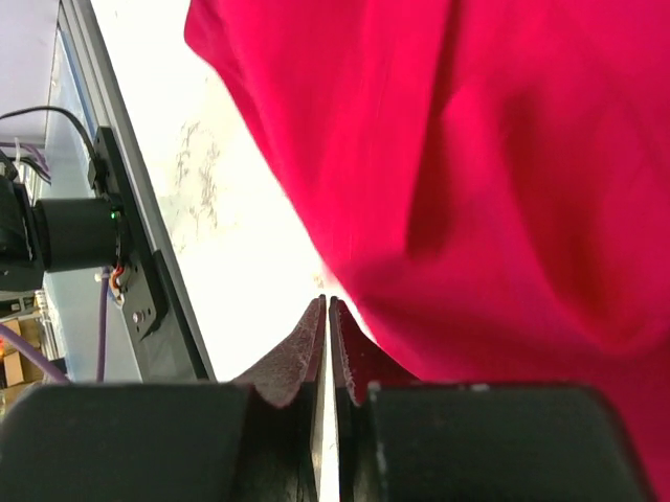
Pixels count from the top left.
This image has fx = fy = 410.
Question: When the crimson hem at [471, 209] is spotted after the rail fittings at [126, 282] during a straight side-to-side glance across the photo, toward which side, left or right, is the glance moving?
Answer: right

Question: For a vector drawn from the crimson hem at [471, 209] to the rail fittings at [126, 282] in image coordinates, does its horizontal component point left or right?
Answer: left

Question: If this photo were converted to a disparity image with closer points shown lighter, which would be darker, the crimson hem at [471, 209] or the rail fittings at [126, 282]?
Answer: the rail fittings

